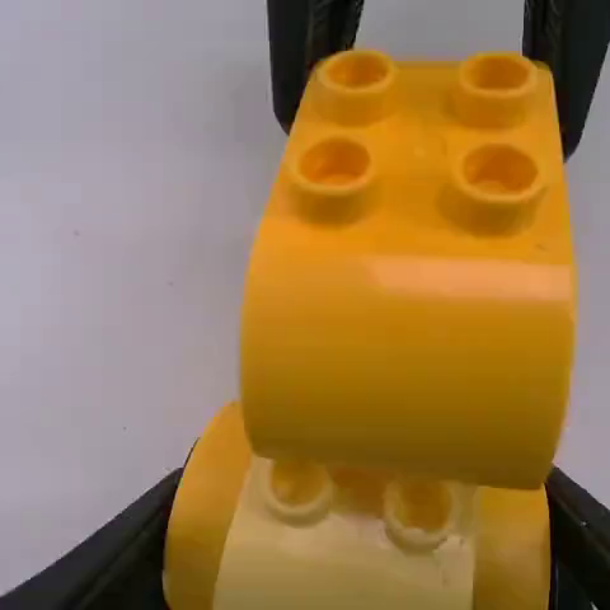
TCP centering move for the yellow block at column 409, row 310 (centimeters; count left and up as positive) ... (-0.5, +5.1)
